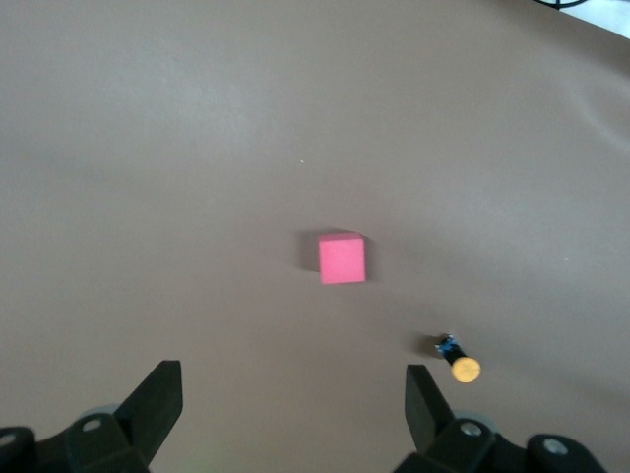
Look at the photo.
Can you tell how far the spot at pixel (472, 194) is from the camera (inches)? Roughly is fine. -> 22 in.
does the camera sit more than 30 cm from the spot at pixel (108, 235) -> Yep.
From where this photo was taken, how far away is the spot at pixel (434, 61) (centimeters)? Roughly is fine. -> 53 cm.
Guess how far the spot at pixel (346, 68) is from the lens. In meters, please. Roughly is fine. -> 0.53 m.
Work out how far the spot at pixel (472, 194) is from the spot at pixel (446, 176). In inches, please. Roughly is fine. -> 2 in.
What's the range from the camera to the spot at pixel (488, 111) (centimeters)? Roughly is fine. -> 55 cm.
